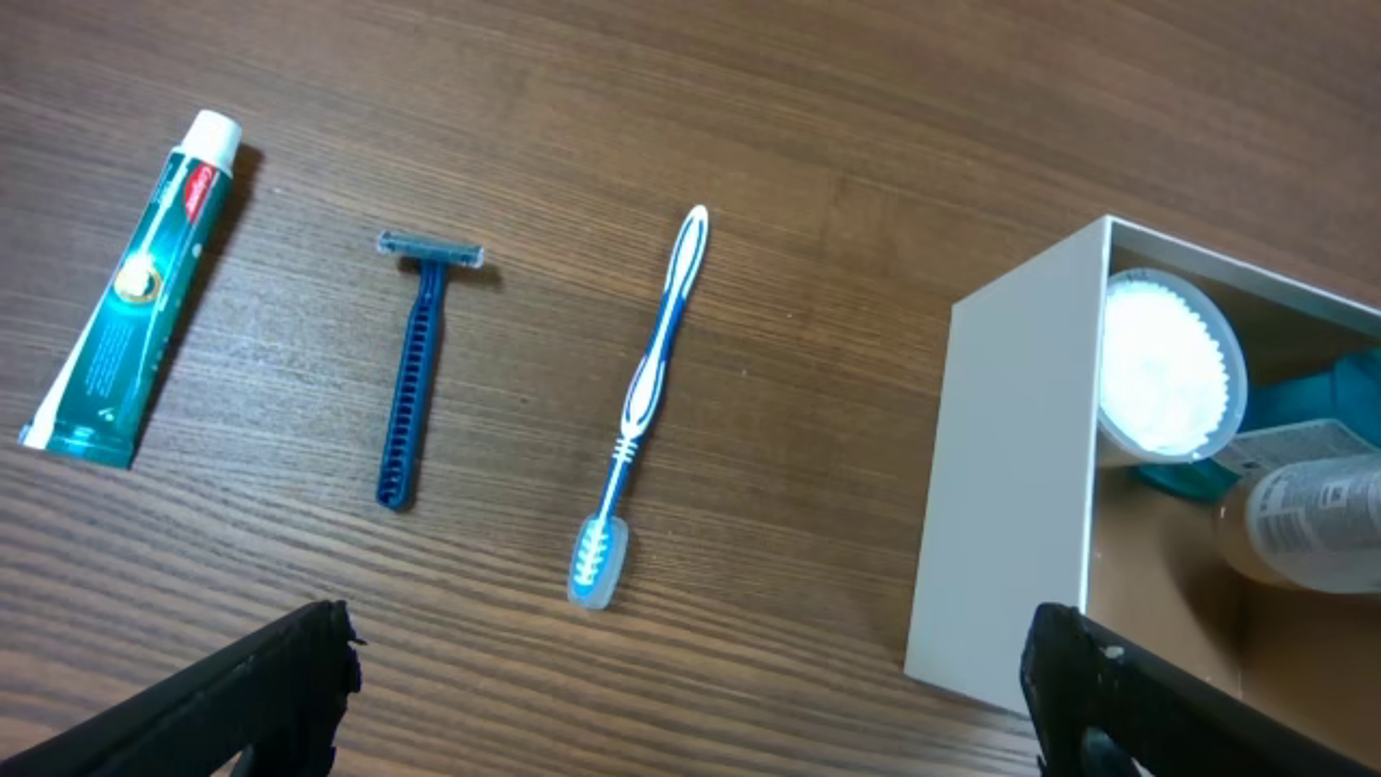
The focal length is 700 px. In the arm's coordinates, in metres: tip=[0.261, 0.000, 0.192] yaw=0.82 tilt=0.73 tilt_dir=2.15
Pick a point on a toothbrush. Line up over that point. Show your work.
Toothbrush: at (600, 540)
Going straight down, the gripper lands at: (589, 591)
Gap right in the picture ≈ 0.004 m
Gap up in the picture ≈ 0.020 m
Picture right, in the arm's axes = (cos(yaw), sin(yaw)) = (cos(0.82), sin(0.82)) = (0.682, 0.731)
Picture up, in the arm's axes = (-sin(yaw), cos(yaw)) = (-0.731, 0.682)
Move = gap right · picture right + gap up · picture up = 0.004 · (0.682, 0.731) + 0.020 · (-0.731, 0.682) = (-0.012, 0.017) m
New position = tip + move = (0.261, 0.000) + (-0.012, 0.017) = (0.249, 0.017) m
Distance to move = √((-0.012)² + 0.017²) = 0.021 m
Lined up to begin with (within 0.02 m)? 0.021 ≥ 0.02, so no
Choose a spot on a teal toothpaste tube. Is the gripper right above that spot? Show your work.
Teal toothpaste tube: at (89, 419)
Going straight down, the gripper lands at: (589, 591)
Gap right in the picture ≈ -0.188 m
Gap up in the picture ≈ 0.059 m
Picture right, in the arm's axes = (cos(yaw), sin(yaw)) = (cos(0.82), sin(0.82)) = (0.682, 0.731)
Picture up, in the arm's axes = (-sin(yaw), cos(yaw)) = (-0.731, 0.682)
Move = gap right · picture right + gap up · picture up = -0.188 · (0.682, 0.731) + 0.059 · (-0.731, 0.682) = (-0.171, -0.097) m
New position = tip + move = (0.261, 0.000) + (-0.171, -0.097) = (0.090, -0.097) m
Distance to move = √((-0.171)² + (-0.097)²) = 0.197 m
Lined up (within 0.02 m)? 0.197 ≥ 0.02, so no
